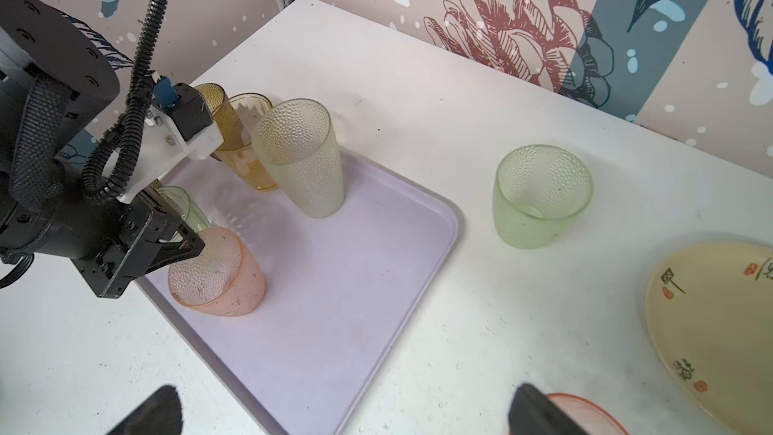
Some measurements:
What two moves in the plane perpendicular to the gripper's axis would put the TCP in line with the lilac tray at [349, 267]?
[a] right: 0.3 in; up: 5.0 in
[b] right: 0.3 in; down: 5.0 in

b

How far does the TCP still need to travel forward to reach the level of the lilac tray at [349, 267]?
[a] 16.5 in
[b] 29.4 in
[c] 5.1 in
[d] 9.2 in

d

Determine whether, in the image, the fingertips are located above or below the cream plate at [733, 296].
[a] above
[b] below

b

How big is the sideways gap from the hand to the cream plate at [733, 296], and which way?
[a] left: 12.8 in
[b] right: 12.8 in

b

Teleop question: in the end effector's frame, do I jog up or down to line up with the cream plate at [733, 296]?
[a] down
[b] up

a

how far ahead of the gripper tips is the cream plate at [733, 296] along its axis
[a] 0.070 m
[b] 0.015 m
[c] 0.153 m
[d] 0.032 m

c

